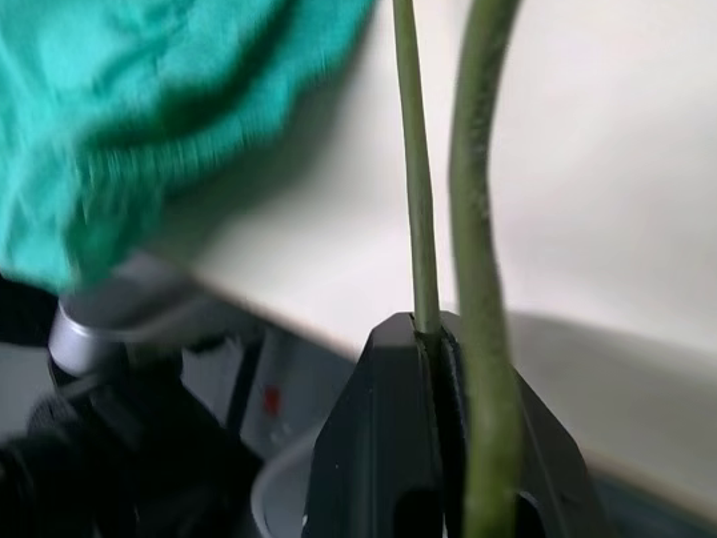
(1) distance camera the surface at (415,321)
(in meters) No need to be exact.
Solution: The distance between the lens and the surface at (415,321) is 0.08 meters.
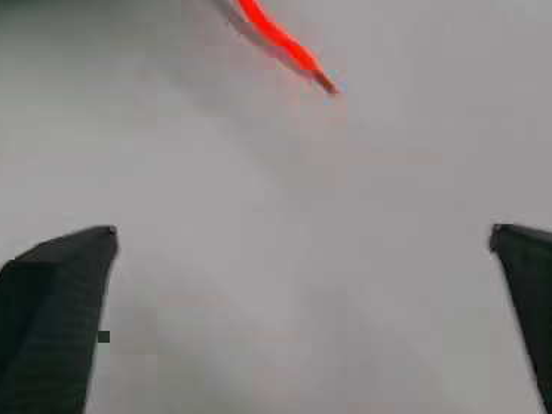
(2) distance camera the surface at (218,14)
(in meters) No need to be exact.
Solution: The distance between the lens and the surface at (218,14) is 0.21 meters.
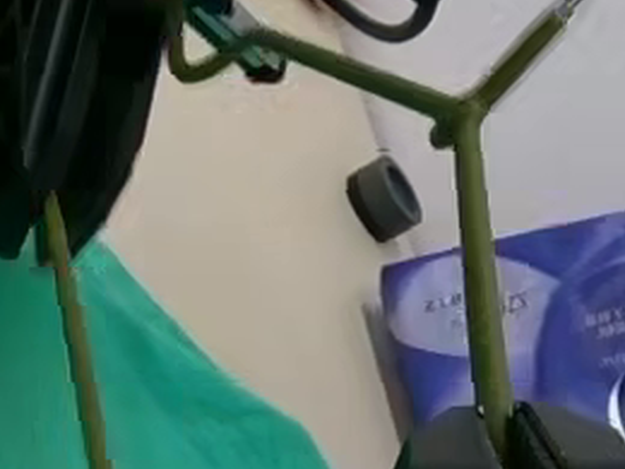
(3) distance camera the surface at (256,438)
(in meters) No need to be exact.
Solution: The distance between the lens and the surface at (256,438) is 0.42 meters.
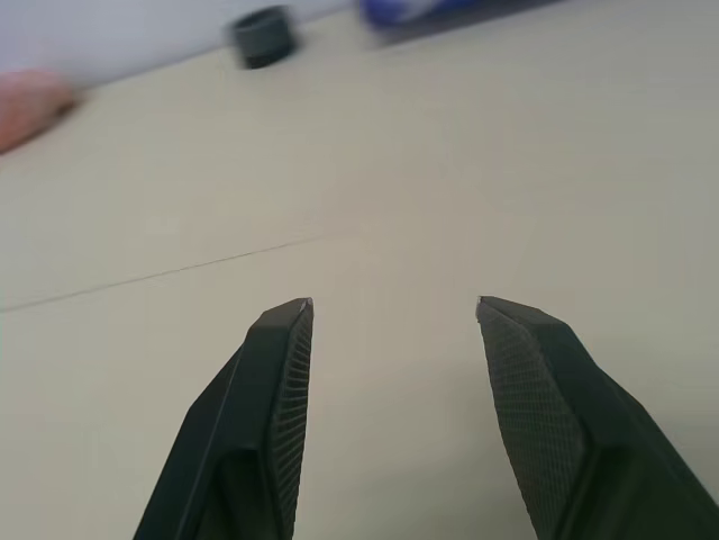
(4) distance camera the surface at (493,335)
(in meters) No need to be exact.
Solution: The distance between the lens and the surface at (493,335) is 0.09 meters.
